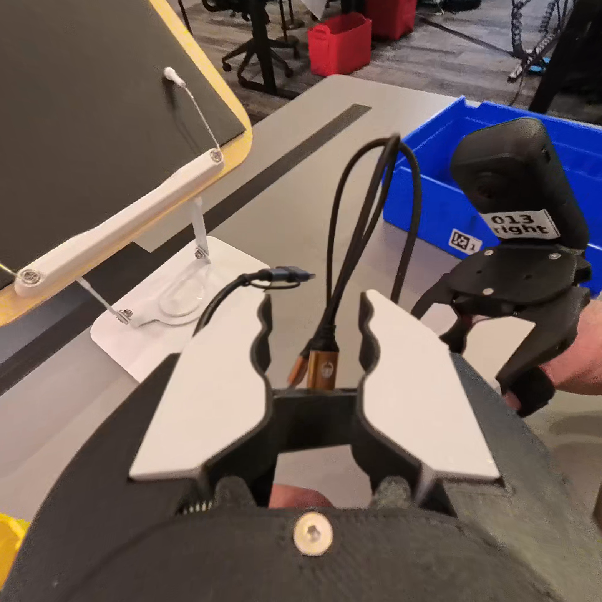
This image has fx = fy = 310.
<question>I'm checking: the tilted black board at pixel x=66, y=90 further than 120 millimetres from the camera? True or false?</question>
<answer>True</answer>
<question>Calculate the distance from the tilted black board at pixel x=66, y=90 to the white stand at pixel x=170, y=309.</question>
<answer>Approx. 240 millimetres</answer>
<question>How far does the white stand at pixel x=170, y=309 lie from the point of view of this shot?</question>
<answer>Approx. 428 millimetres</answer>
